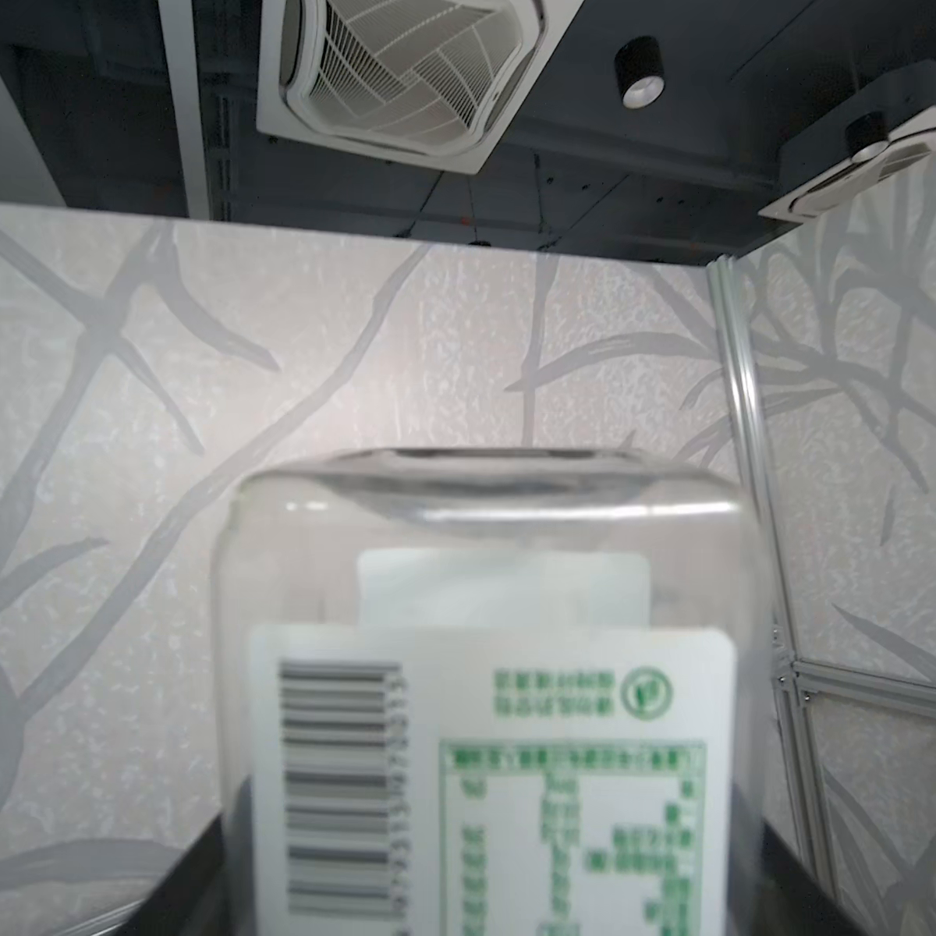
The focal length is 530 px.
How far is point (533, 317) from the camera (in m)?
0.658
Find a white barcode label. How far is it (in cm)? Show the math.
Position in the image: (492, 778)
Opposite edges: (252, 780), (728, 780)
Span in pixels = 728 - 252 = 476 px
Physical span: about 5.3 cm
Distance from the camera = focal length * physical span / span in pixels = 530 * 5.3 / 476 = 5.9 cm
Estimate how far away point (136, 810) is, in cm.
43.5
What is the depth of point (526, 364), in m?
0.646
